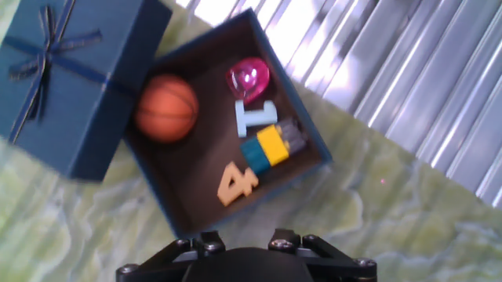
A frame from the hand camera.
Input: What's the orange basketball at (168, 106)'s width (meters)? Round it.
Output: Approx. 0.05 m
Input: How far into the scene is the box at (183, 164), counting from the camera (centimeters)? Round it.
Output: Approx. 36 cm
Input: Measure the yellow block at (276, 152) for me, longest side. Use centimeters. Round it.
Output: Approx. 4 cm
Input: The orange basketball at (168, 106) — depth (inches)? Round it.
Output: Approx. 12 in
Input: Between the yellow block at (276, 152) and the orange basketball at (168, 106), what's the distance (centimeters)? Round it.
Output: Approx. 11 cm
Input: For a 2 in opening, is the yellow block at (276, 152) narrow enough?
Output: Yes
